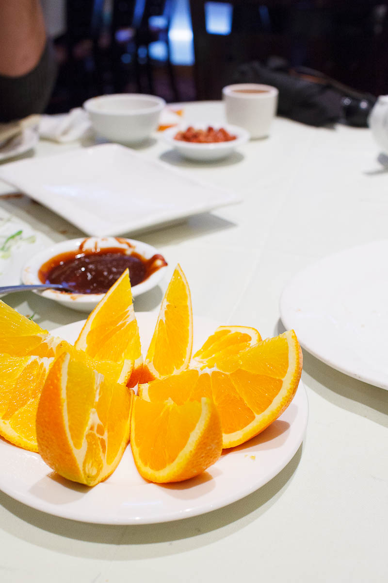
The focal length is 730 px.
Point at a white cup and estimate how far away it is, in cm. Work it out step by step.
Position in the image: (250, 107)
Endpoints: (227, 85), (270, 123)
Span in the image = sqrt((270 - 227)^2 + (123 - 85)^2) = 57 px
True span ≈ 6.6 cm
Distance = focal length * true span / span in the image = 730 * 6.6 / 57 = 84.5 cm
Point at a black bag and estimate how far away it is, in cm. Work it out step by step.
Position in the image: (309, 94)
Endpoints: (237, 69), (367, 115)
Span in the image = sqrt((367 - 237)^2 + (115 - 69)^2) = 138 px
True span ≈ 17.1 cm
Distance = focal length * true span / span in the image = 730 * 17.1 / 138 = 90.5 cm
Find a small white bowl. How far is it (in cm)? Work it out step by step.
Position in the image: (90, 244)
Endpoints: (21, 277), (165, 265)
Span in the image = sqrt((165 - 21)^2 + (277 - 265)^2) = 144 px
True span ≈ 10.3 cm
Distance = focal length * true span / span in the image = 730 * 10.3 / 144 = 52.2 cm
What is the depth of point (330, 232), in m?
0.631
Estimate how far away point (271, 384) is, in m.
0.413
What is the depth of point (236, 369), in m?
0.419
